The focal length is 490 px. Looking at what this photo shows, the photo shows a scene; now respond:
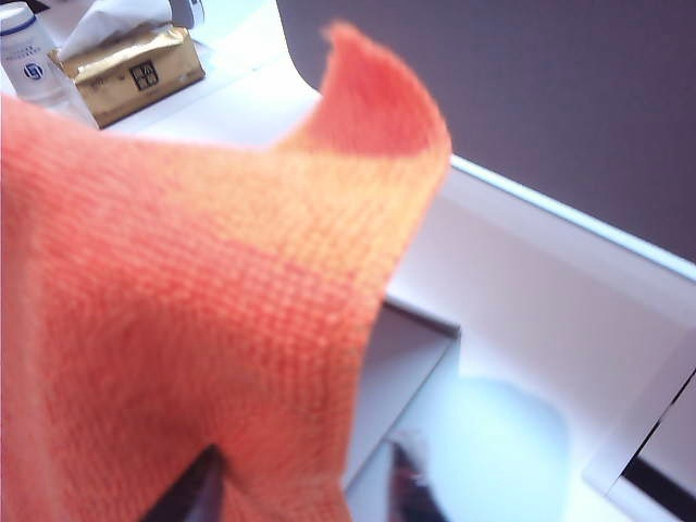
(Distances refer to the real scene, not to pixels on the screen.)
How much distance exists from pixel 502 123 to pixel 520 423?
19.2cm

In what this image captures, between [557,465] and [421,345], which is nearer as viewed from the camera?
[557,465]

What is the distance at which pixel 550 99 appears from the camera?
0.969 ft

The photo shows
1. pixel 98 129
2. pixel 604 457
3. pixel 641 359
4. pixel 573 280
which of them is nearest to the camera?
pixel 604 457

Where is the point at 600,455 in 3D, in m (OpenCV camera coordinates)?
(0.124, 0.099, 0.251)

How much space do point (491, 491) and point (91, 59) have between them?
0.54 metres

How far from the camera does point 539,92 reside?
299 millimetres

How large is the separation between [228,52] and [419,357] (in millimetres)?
496

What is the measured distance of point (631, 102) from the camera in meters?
0.26

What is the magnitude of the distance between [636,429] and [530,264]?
11.9 cm

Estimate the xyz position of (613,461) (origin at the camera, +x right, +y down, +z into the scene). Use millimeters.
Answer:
(130, 101, 248)

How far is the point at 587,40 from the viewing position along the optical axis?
0.26m

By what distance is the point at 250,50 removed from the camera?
619 mm

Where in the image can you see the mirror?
(397, 380)

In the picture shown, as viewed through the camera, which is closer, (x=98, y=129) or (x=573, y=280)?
(x=573, y=280)

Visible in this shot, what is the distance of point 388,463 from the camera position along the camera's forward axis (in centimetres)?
26.1

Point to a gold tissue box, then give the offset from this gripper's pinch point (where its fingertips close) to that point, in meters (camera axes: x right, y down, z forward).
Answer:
(131, 71), offset (-0.225, -0.234, 0.425)

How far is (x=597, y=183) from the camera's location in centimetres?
30.5

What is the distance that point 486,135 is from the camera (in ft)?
1.15
